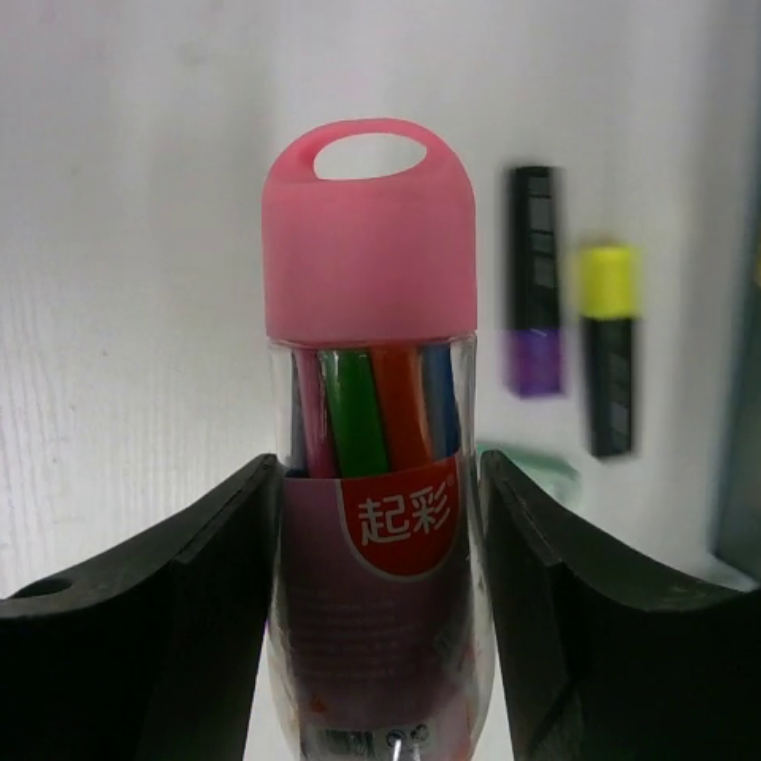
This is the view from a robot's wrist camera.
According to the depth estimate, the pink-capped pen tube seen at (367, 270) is 117 millimetres from the camera.
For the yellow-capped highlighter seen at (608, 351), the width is 24 millimetres.
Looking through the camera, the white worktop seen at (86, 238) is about 246 millimetres away.
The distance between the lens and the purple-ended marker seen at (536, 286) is 282 millimetres.
